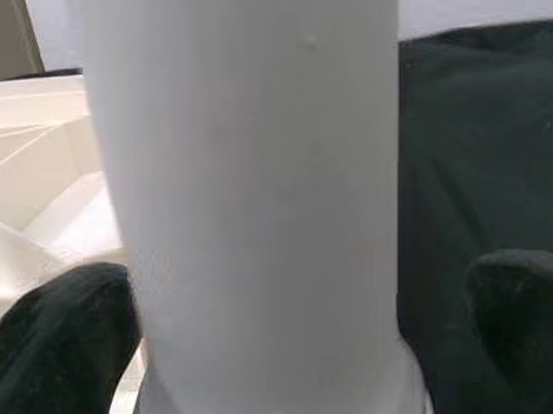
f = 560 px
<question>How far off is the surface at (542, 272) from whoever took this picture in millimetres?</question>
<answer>84 mm.</answer>
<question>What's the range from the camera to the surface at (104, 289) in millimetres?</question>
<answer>86 mm.</answer>
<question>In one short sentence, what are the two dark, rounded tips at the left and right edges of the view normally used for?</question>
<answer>They look like gripper fingertips, which are used for grasping and holding things.</answer>
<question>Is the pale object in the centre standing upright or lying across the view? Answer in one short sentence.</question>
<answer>It runs up and down the view, so it appears upright.</answer>
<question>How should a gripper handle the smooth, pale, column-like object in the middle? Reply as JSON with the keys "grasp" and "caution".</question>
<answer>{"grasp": "close evenly on both sides of it", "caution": "its smooth surface may slip, so use a steady, moderate grip"}</answer>
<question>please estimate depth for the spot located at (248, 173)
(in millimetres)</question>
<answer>63 mm.</answer>
